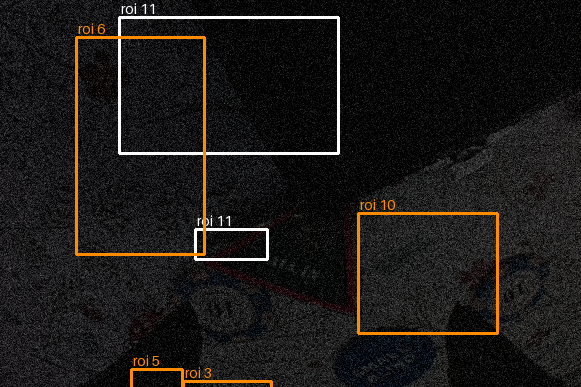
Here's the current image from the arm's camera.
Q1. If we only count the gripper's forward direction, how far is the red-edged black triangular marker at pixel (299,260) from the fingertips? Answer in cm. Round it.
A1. 3 cm

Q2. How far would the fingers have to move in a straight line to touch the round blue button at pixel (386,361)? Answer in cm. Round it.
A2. 9 cm

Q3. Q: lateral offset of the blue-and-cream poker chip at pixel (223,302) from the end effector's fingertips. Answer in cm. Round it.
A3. Left: 4 cm

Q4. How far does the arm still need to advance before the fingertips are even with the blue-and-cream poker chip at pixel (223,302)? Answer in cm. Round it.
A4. 3 cm

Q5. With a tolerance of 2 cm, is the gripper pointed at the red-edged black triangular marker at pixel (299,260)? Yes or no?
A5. Yes

